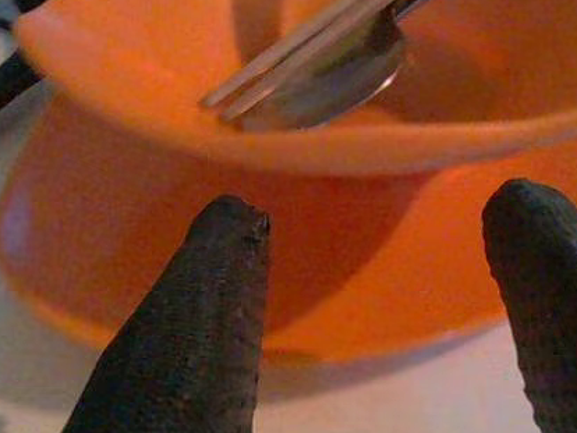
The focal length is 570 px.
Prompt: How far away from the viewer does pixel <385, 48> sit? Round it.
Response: 17 centimeters

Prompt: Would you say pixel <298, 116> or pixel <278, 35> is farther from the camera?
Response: Pixel <278, 35>

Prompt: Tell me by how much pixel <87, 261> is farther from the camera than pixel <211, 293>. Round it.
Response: 9 centimeters

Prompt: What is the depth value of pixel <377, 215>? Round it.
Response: 17 centimeters

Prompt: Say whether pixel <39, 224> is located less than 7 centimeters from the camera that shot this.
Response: No

